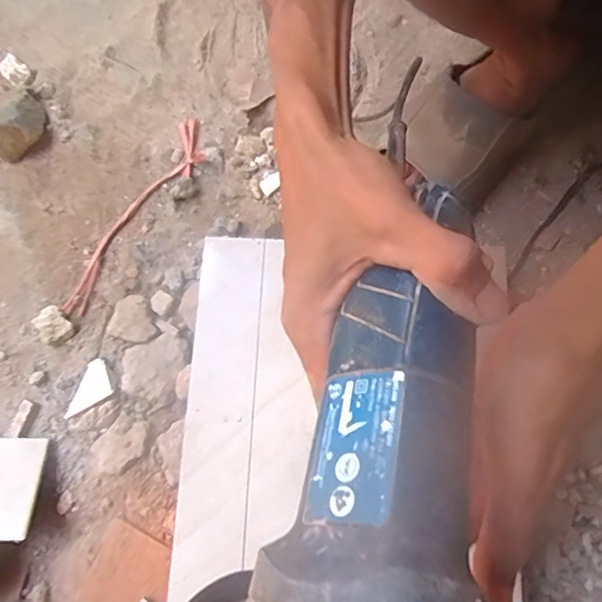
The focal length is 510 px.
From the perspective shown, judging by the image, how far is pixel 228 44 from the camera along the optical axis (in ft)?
2.010

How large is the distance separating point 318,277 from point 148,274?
1.239 ft

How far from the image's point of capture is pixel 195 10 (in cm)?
62.2

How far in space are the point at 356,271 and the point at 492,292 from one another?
0.059 metres

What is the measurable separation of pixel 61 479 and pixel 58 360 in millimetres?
125

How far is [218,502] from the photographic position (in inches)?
16.56

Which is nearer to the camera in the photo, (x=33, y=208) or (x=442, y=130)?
(x=442, y=130)

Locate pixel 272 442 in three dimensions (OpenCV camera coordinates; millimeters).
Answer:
(-24, 119, 425)

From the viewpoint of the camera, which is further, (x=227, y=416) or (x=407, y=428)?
(x=227, y=416)

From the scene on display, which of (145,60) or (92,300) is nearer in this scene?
(92,300)

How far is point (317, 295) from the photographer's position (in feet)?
0.762

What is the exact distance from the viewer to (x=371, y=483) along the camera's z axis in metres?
0.174

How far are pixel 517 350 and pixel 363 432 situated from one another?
0.099m

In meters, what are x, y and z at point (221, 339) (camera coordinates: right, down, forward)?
(-0.070, 0.034, 0.446)

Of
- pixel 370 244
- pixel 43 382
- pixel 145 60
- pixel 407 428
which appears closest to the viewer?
pixel 407 428

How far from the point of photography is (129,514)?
1.700 feet

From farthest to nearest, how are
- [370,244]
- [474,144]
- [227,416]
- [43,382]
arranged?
[43,382]
[474,144]
[227,416]
[370,244]

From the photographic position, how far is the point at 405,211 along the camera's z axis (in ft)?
0.682

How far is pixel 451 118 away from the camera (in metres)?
0.501

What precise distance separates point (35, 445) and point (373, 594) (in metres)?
0.487

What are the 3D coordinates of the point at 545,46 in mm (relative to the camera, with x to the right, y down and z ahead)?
(201, -210, 418)

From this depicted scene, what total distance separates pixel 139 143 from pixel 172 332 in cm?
23.6

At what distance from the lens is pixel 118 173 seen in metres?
0.594
